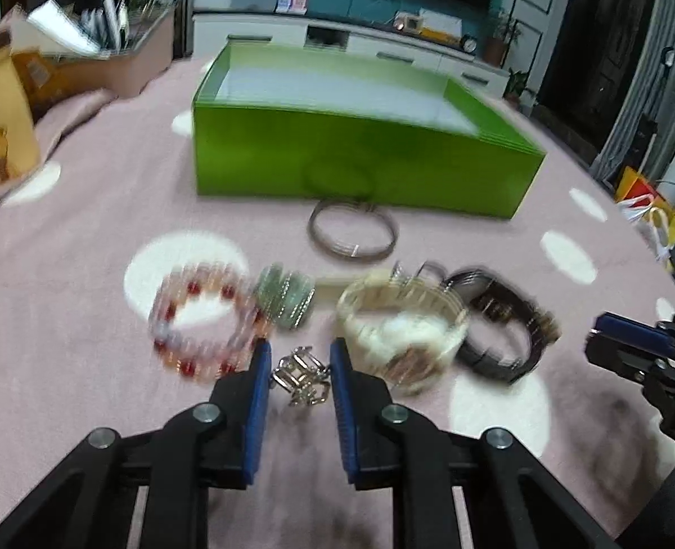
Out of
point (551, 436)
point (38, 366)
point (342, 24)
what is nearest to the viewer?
point (38, 366)

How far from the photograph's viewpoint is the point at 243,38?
1.430m

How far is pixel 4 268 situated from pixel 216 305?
0.502ft

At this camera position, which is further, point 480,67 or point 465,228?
point 480,67

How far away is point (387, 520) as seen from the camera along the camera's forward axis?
4.65 inches

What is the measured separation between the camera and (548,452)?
0.149m

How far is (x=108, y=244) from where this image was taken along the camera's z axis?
181mm

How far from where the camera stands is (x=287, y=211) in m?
0.235

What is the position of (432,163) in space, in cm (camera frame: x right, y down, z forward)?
(7.0, -7.9, 23.5)

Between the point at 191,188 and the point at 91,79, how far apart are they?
10.04 inches

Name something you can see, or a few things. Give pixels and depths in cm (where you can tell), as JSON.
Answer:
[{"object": "green bangle", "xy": [287, 297]}, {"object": "red bead bracelet", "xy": [204, 331]}, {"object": "black band", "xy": [503, 316]}, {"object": "TV cabinet", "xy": [355, 38], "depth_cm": 157.0}, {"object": "thin wire bangle", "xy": [352, 235]}, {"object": "cream watch", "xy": [403, 328], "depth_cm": 13.9}]

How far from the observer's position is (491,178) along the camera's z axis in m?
0.253

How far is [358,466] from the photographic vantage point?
0.064m

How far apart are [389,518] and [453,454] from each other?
0.257 feet

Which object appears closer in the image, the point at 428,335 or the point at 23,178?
the point at 428,335

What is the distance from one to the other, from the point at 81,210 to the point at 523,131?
67.2 cm

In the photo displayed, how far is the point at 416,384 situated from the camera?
0.503ft

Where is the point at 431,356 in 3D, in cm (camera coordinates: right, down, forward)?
(4.0, 3.4, 14.0)
